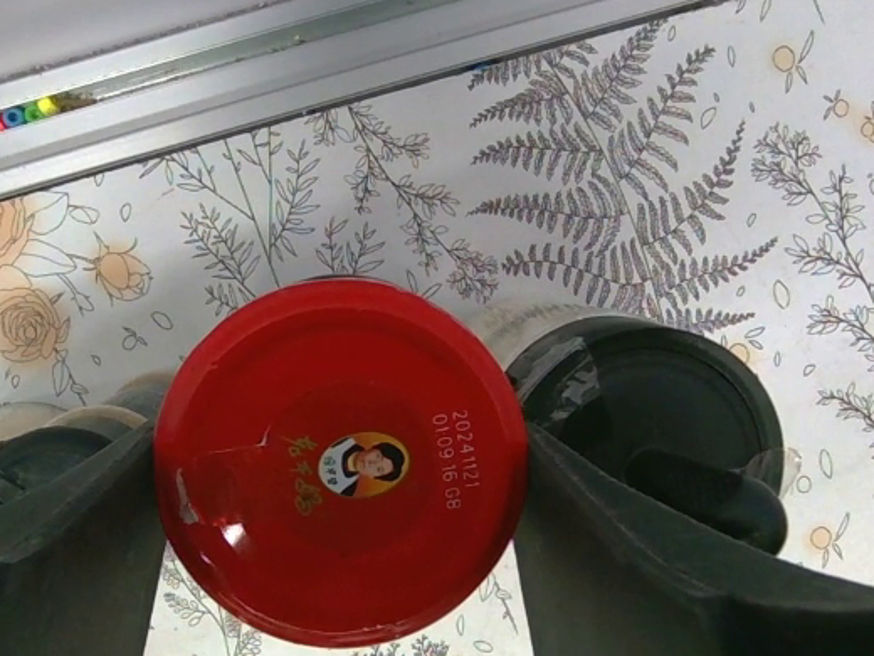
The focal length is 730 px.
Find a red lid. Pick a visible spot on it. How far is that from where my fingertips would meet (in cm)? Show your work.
Where the fingertips would meet: at (342, 437), depth ≈ 14.9 cm
Red lid: at (340, 431), depth ≈ 12.4 cm
Ahead = object depth − fingertip depth = 12.4 − 14.9 = -2.5 cm
Right of the fingertips ≈ 0.0 cm
Down from the fingertips ≈ -0.4 cm
Distance = √(ahead² + right² + down²) = √((-2.5)² + 0.0² + (-0.4)²) = 2.5 cm
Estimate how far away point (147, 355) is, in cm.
25.5
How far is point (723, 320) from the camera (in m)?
0.261
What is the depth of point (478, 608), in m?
0.268
